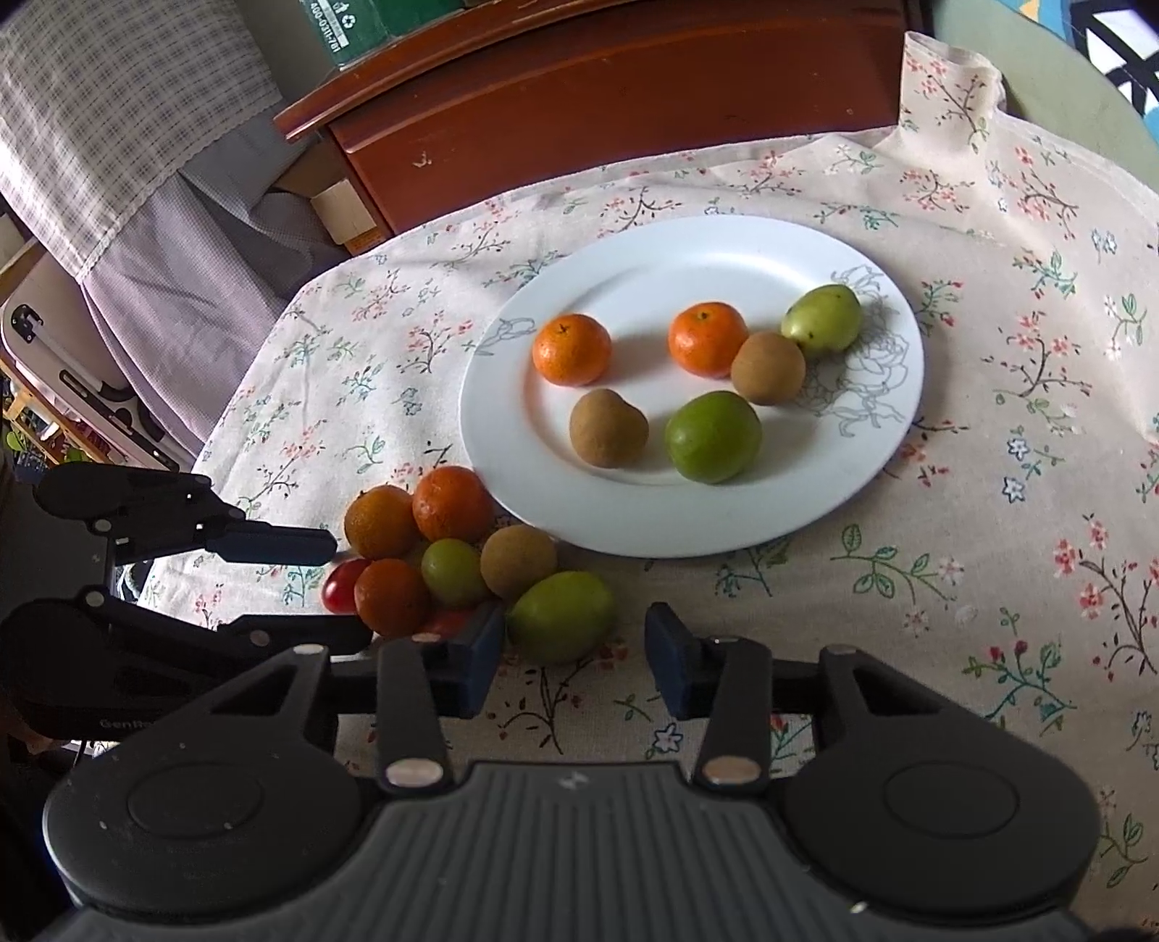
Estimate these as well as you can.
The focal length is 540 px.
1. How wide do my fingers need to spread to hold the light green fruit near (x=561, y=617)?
~1.3 inches
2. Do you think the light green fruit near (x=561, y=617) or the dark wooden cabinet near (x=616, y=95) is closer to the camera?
The light green fruit
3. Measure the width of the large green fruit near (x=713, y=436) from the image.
~1.3 inches
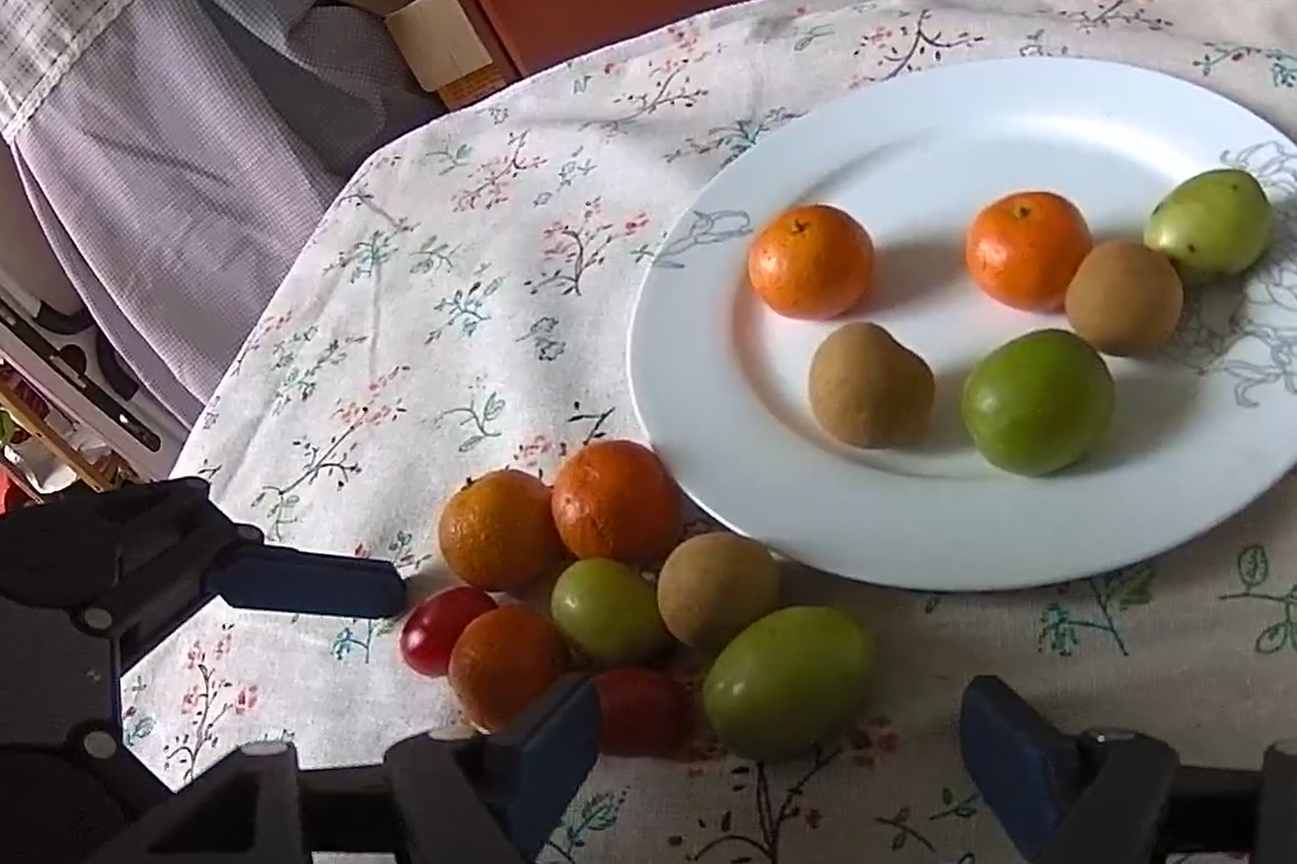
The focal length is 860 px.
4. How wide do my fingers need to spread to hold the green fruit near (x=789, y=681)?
~1.4 inches
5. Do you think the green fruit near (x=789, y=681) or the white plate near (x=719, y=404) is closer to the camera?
The green fruit
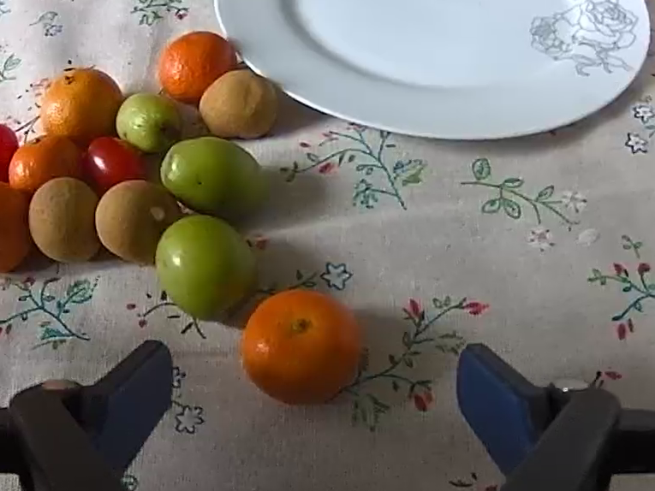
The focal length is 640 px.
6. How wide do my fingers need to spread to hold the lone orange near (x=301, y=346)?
~1.3 inches
